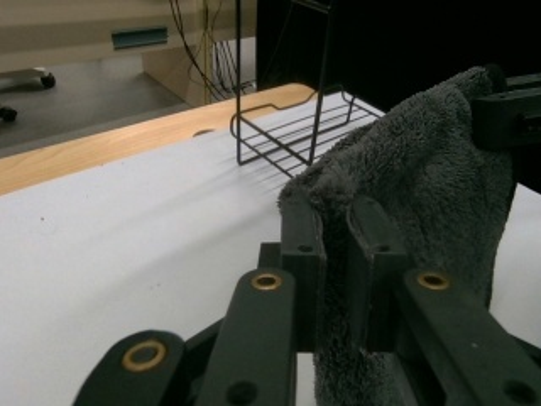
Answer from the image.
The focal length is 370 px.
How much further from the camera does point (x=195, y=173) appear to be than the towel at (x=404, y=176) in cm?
Point (x=195, y=173) is 27.3cm farther back.

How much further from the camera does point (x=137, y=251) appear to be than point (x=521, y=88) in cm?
Point (x=137, y=251) is 14.7cm farther back.

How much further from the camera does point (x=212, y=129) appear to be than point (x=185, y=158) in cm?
Point (x=212, y=129) is 8.5cm farther back.

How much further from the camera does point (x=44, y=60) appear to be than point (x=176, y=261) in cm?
Point (x=44, y=60) is 93.4cm farther back.

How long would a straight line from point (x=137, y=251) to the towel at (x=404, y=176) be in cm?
Roughly 24.9cm.

